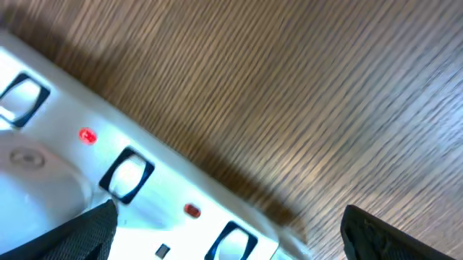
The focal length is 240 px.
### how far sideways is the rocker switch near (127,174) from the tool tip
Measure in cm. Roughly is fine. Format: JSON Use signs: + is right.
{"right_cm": -4}

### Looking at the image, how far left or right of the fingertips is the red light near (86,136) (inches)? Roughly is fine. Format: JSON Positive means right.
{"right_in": -2}

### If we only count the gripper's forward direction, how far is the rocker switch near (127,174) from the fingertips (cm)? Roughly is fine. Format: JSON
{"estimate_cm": 1}

